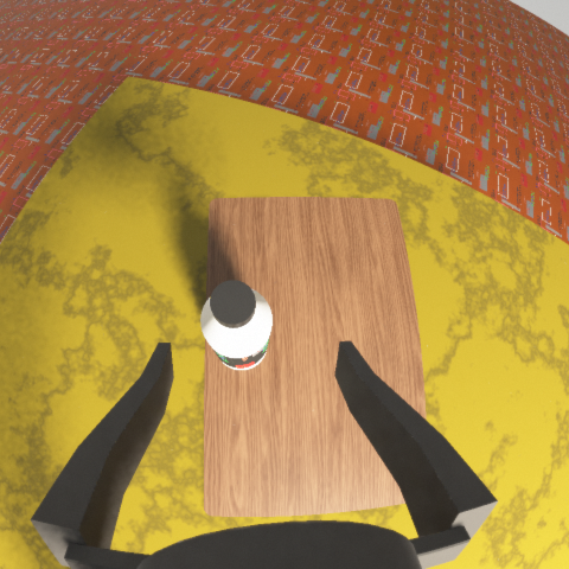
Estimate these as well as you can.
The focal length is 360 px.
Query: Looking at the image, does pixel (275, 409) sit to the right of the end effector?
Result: yes
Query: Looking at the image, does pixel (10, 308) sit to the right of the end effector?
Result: no
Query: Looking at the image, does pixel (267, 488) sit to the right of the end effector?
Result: yes
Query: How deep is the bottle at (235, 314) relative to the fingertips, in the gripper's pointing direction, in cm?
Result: 6.6
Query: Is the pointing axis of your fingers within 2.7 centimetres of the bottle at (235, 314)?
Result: yes
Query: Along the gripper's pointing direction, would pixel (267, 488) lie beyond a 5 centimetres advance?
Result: yes
